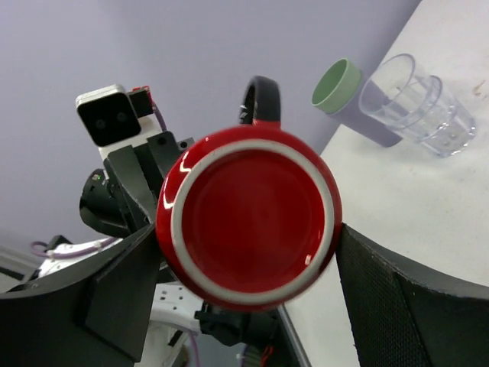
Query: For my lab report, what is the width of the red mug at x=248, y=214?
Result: 7.5 cm.
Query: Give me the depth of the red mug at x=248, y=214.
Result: 12.7 cm.
